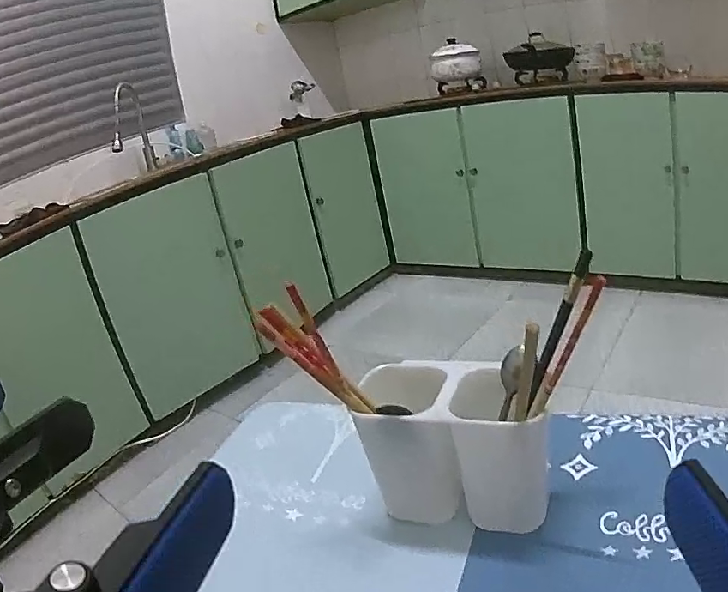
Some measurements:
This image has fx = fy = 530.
[request] How much is the distance from point (177,19) to point (516,299)? (Unit: centimetres) Roughly is fine. Write numbers in words.
[reply] One hundred ninety-three centimetres.
[request] Give me the depth of point (298,485). (Unit: centimetres) Roughly is fine. Write numbers in words.
[reply] Fifty centimetres.
[request] Judging from the image, how far is point (521,169) from point (20,428)? (Unit: centimetres) Roughly is fine. Write numbers in words.
[reply] One hundred ninety-seven centimetres.
[request] Not the pixel distance, the real one: how far is point (323,260) from point (298,485)? (Unit: centimetres) Roughly is fine. Write numbers in words.
[reply] One hundred sixty-seven centimetres.
[request] From the camera, how far is point (211,437)? (Unit: centimetres) Roughly is fine. Write numbers in words.
[reply] One hundred fifty-six centimetres.
[request] What's the z-distance of point (323,260) from the camera? (Unit: centimetres) Roughly is fine. Write numbers in words.
[reply] Two hundred thirteen centimetres.
